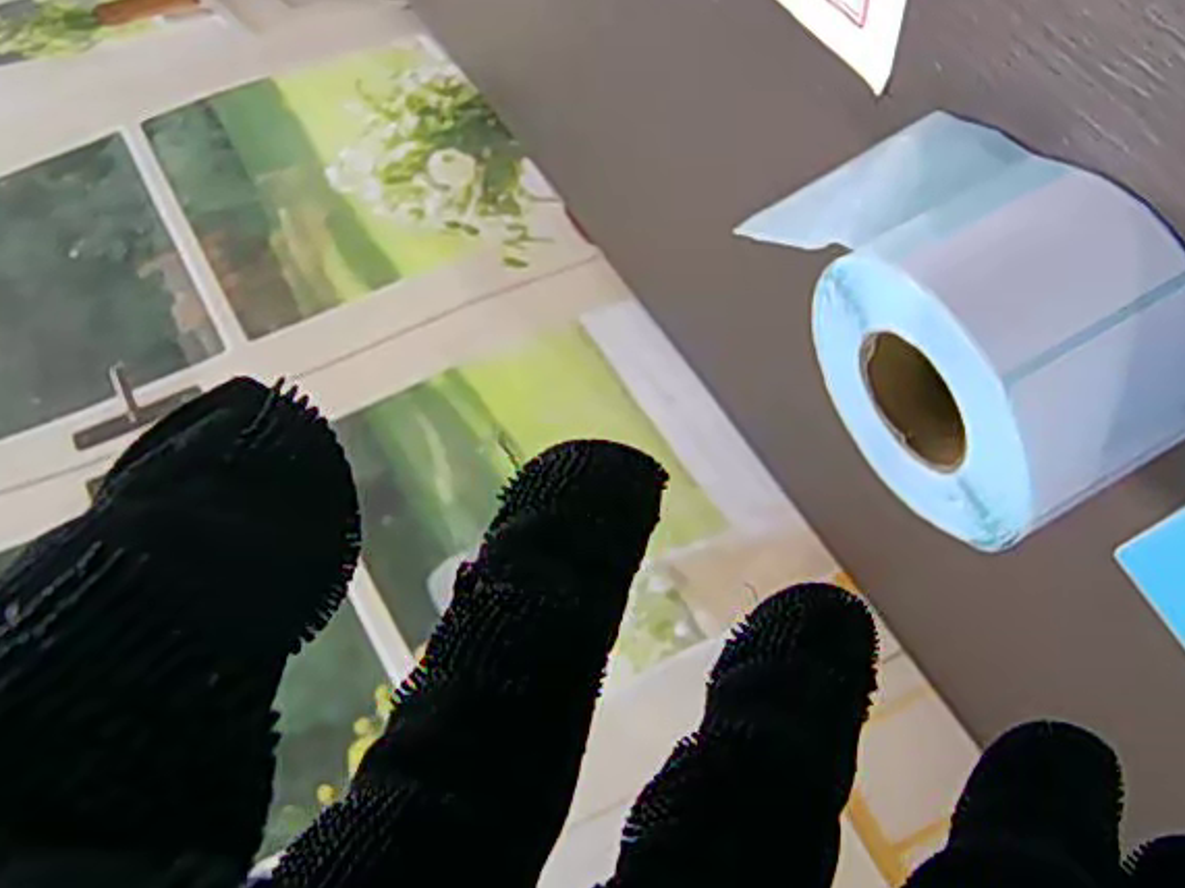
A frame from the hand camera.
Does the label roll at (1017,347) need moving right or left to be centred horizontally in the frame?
Left
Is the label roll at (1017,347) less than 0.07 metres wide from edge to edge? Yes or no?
No
